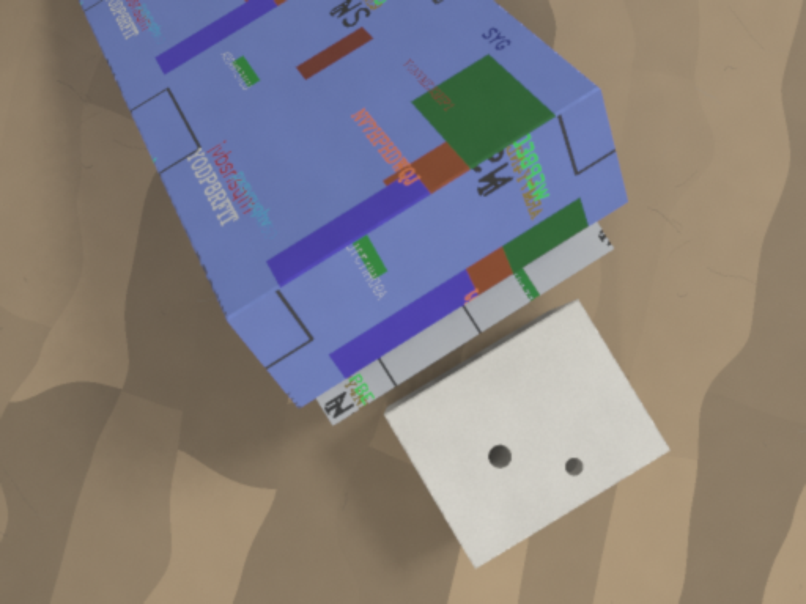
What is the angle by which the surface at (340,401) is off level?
0 deg.
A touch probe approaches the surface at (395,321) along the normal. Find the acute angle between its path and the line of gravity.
51 deg.
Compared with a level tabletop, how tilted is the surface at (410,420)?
0 deg.
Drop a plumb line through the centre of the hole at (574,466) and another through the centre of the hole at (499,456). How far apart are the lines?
2 cm.
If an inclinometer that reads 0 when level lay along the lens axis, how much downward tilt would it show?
86 deg.
